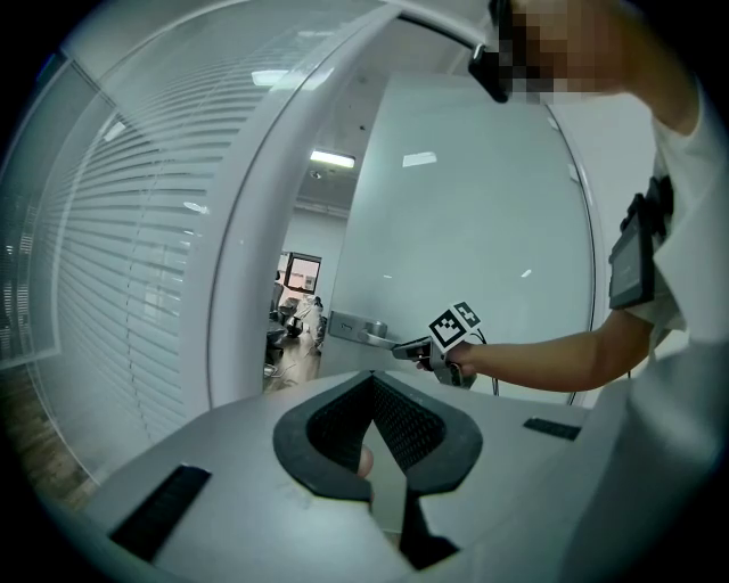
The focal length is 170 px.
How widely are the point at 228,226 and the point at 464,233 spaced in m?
0.67

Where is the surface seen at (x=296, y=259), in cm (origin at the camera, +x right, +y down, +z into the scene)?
(-153.3, -64.0, 354.0)

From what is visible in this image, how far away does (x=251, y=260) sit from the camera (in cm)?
14.5

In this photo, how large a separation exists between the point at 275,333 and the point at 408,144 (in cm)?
253.5

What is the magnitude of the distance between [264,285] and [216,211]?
0.10 metres

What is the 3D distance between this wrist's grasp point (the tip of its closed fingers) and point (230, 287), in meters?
0.15

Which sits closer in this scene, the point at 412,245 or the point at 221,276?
the point at 221,276

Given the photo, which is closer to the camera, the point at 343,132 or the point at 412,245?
the point at 412,245

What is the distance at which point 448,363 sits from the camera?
11.76 inches

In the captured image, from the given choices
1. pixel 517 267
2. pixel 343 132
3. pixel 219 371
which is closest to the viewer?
pixel 219 371

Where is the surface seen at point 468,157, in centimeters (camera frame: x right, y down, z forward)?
(44.4, -57.6, 58.2)

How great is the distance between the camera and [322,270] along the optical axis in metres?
3.47

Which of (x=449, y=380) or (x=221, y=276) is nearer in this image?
(x=221, y=276)

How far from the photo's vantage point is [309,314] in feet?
8.38

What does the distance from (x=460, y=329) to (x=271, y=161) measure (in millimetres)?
367

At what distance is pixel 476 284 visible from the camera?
20.94 inches

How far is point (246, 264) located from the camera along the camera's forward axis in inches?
5.67

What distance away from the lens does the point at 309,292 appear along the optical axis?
3.46 m

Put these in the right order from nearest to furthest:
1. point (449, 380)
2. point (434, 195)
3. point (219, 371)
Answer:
point (219, 371), point (449, 380), point (434, 195)

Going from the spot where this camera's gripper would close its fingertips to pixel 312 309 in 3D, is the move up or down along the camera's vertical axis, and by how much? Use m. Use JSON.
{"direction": "down", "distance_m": 0.259}

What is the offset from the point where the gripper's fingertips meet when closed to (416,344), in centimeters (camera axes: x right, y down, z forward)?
(9.6, 6.6, 24.0)

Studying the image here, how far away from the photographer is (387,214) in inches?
26.44

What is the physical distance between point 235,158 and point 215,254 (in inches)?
4.63

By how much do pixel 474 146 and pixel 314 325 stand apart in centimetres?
258.6

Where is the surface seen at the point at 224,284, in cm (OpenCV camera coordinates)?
(-13.9, -0.4, 13.9)

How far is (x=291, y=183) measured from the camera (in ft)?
0.51

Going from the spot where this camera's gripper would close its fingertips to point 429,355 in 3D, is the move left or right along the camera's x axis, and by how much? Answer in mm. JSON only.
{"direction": "right", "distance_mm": 121}
